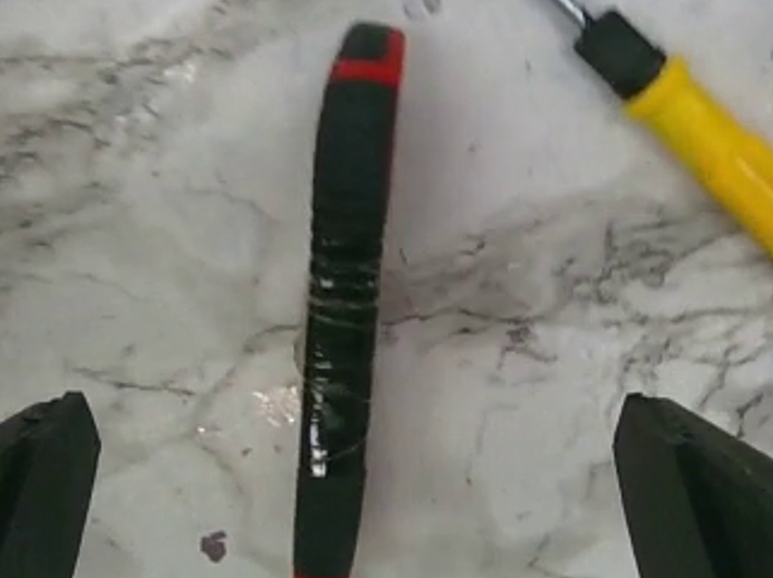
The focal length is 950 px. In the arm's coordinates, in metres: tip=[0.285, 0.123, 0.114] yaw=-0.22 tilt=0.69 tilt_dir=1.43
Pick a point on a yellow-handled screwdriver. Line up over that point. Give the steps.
Yellow-handled screwdriver: pixel (735, 164)
Spot straight below the gripper: (395, 306)
Gap right in the image ≈ 0.081 m
Gap up in the image ≈ 0.037 m
Image right, in the arm's axes = (cos(yaw), sin(yaw)) = (cos(-0.22), sin(-0.22)) = (0.976, -0.218)
Image up, in the arm's axes = (-sin(yaw), cos(yaw)) = (0.218, 0.976)
Move = gap right * image right + gap up * image up = 0.081 * (0.976, -0.218) + 0.037 * (0.218, 0.976) = (0.087, 0.018) m
Target = tip + move = (0.285, 0.123) + (0.087, 0.018) = (0.372, 0.141) m
Distance to move = sqrt(0.087^2 + 0.018^2) = 0.089 m
Already lined up (within 0.02 m)? 0.089 >= 0.02, so no
